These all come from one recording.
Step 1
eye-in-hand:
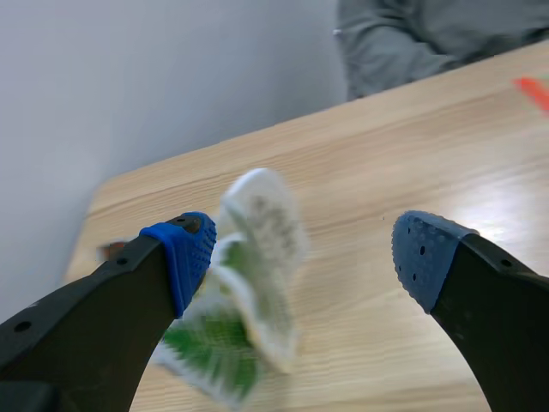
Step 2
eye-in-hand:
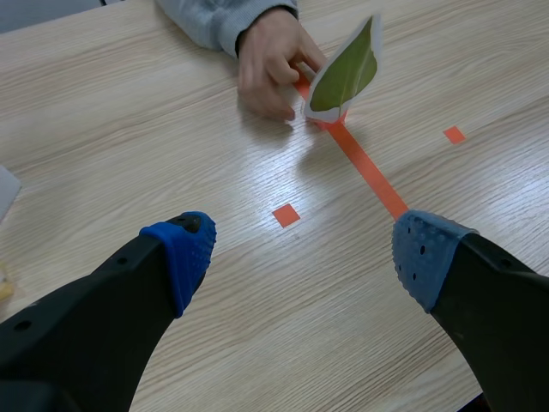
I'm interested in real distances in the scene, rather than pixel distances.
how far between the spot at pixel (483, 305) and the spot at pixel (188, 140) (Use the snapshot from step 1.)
Roughly 70 cm
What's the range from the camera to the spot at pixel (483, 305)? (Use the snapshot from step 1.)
Roughly 9 cm
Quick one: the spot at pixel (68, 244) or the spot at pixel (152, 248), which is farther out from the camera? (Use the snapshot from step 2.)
The spot at pixel (68, 244)
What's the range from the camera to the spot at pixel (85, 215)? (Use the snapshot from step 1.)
Roughly 60 cm
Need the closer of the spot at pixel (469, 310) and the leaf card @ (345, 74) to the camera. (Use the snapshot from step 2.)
The spot at pixel (469, 310)
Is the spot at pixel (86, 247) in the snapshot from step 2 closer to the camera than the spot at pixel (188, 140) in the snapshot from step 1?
Yep
